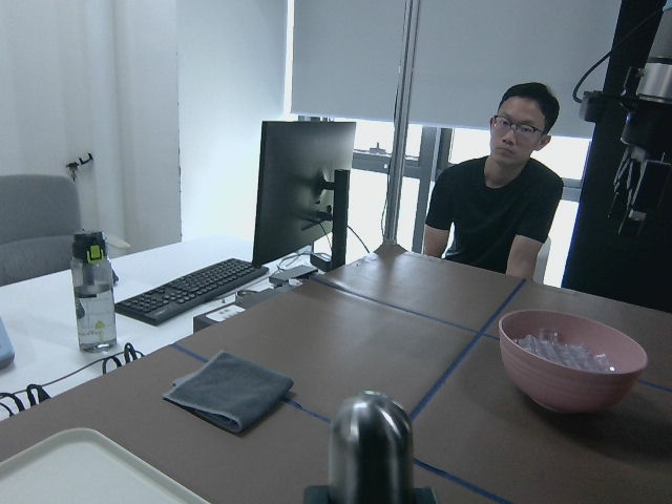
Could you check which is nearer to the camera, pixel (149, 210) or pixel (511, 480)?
Going with pixel (511, 480).

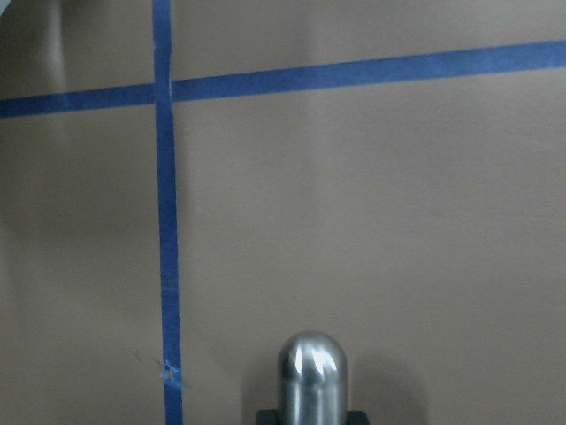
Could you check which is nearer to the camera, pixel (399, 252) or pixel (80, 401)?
Going with pixel (399, 252).

